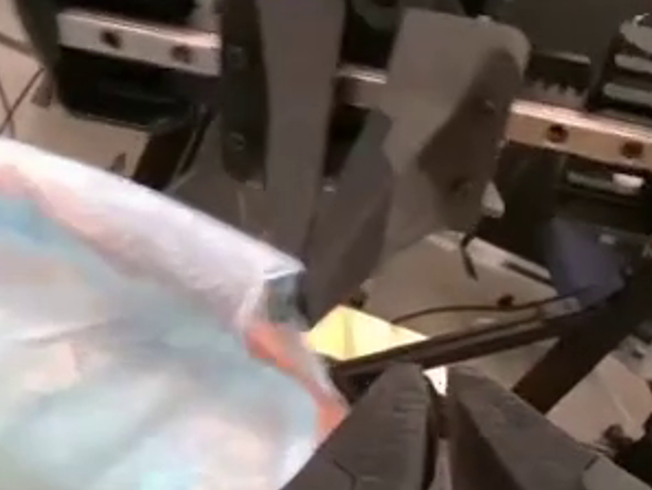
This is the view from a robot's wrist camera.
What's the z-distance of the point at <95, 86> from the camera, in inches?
8.5 inches.

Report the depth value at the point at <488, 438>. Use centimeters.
7.8 centimeters.

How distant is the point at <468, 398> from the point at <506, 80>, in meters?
0.093 meters.

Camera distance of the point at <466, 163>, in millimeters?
174 millimeters.

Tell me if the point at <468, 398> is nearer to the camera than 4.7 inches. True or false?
True.

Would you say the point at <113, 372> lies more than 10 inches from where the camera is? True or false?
False.

